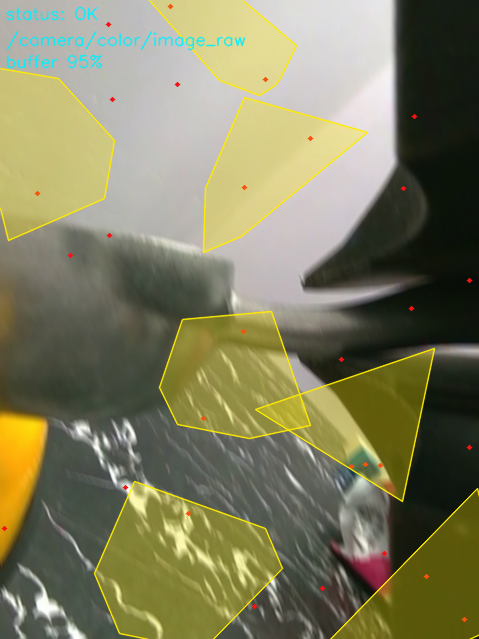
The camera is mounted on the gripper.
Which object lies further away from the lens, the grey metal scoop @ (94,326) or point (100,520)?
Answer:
Point (100,520) sits farther back.
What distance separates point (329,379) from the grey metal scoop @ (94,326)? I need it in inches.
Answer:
Approximately 2.2 inches.
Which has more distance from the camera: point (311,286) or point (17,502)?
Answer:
Point (17,502) is the more distant one.
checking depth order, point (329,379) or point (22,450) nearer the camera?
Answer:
I'd say point (329,379).
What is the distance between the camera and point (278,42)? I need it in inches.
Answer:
Maybe 20.6 inches.
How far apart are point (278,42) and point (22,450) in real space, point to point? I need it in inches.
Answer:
I get 20.6 inches.
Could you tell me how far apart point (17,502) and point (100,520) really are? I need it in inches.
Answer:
Approximately 2.8 inches.
